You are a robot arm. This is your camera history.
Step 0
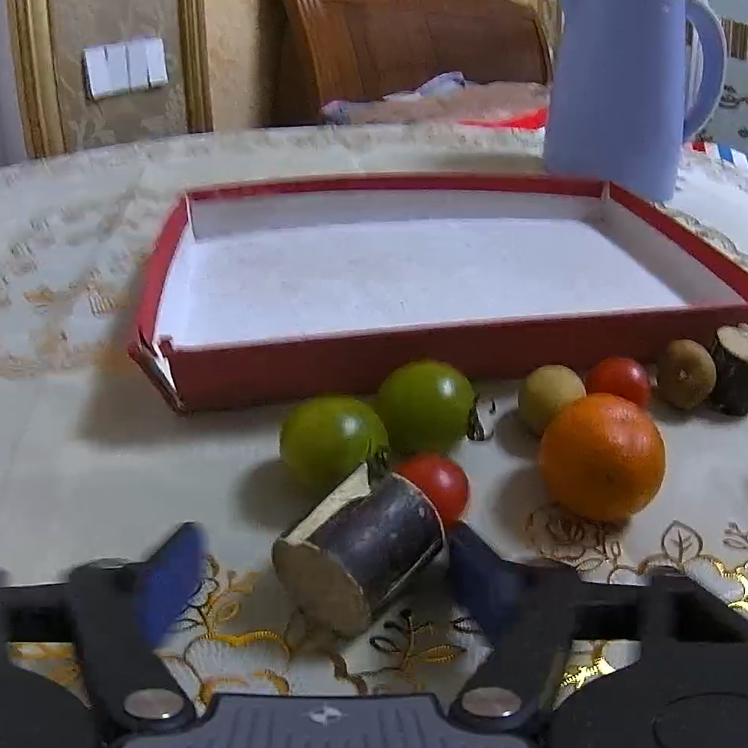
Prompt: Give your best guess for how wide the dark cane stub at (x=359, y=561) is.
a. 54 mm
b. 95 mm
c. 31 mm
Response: c

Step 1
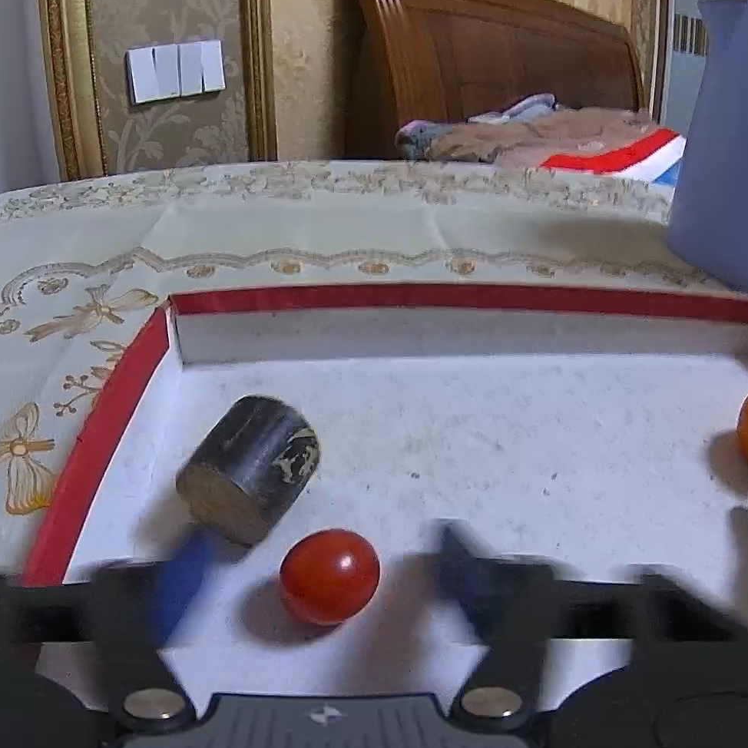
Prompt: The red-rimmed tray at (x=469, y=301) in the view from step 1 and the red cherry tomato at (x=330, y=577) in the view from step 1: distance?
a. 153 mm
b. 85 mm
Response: a

